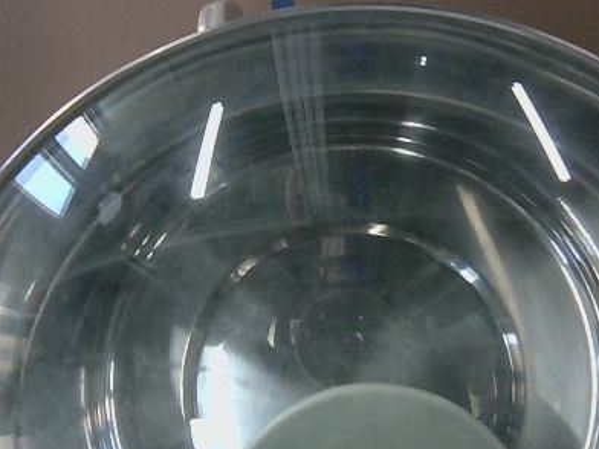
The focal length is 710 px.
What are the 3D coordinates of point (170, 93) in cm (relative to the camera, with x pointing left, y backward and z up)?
(3.6, -20.0, 3.6)

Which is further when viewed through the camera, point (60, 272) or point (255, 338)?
point (255, 338)

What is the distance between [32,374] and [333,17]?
13.8 centimetres

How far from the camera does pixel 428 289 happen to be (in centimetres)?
28.0

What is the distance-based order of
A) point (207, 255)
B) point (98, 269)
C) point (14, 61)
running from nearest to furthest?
point (98, 269) < point (207, 255) < point (14, 61)

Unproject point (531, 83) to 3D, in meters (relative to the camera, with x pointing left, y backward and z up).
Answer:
(-0.061, -0.188, 0.038)

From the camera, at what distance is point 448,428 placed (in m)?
0.145

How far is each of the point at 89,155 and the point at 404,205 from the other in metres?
0.116

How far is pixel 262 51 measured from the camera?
196 millimetres

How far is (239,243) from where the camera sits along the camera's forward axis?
26.5 centimetres

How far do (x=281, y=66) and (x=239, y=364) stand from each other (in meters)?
0.127

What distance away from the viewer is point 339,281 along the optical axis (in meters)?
0.278

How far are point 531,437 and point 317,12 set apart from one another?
0.179m

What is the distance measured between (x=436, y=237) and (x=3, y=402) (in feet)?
0.528

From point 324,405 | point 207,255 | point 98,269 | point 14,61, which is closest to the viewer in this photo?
point 324,405

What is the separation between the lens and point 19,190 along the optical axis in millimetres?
191

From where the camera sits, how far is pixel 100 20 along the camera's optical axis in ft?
1.043

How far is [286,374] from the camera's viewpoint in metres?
0.277

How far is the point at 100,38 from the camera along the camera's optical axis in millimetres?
318

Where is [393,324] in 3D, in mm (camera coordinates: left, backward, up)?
(-38, -279, -40)

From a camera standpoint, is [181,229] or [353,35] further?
[181,229]

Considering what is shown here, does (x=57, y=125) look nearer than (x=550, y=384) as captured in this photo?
Yes
